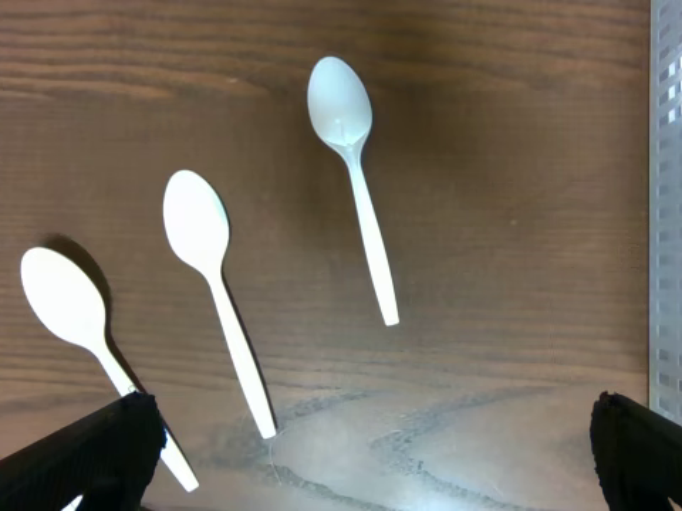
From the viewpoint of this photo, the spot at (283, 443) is 10.9 in away.
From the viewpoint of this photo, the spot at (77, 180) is 11.6 in away.
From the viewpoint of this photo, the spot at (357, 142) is 11.0 in away.
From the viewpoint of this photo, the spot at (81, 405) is 11.3 in away.
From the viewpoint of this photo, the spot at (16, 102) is 11.8 in away.
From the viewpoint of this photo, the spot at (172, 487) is 11.0 in away.
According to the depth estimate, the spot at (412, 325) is 10.8 in from the camera.
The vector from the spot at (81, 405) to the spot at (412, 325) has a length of 8.1 in.
